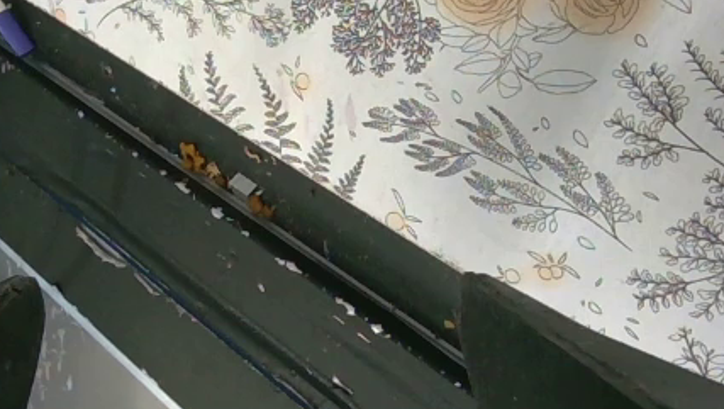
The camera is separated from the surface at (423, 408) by 320 millimeters.
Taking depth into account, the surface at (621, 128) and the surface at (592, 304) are 63 millimeters apart.
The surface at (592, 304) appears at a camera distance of 275 millimeters.
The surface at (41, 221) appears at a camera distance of 438 millimeters.
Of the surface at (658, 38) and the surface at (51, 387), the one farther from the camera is the surface at (51, 387).
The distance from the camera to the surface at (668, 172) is 254 millimeters.
